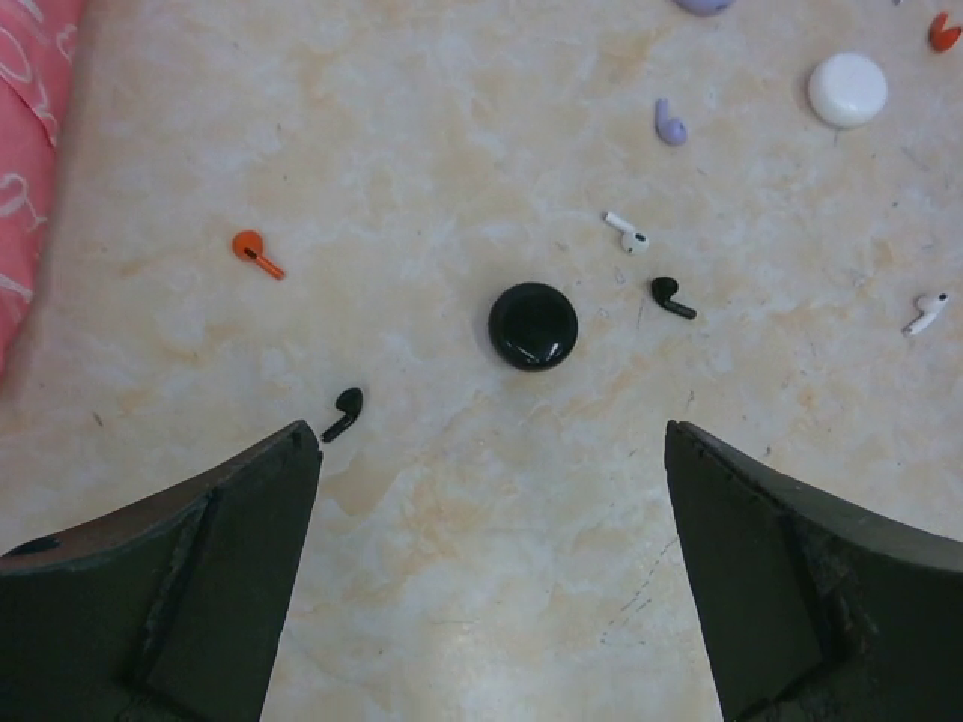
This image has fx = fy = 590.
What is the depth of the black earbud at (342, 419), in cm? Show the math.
Actual span ≈ 3.0 cm
Endpoints: (333, 440), (356, 388)
Apparent span = √((356 − 333)² + (440 − 388)²) = 57 px
Depth = focal length × actual span ÷ apparent span = 590 × 3.0 ÷ 57 = 31.1 cm
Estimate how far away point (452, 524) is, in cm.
30.6
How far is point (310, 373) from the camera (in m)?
0.313
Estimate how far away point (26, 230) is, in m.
0.286
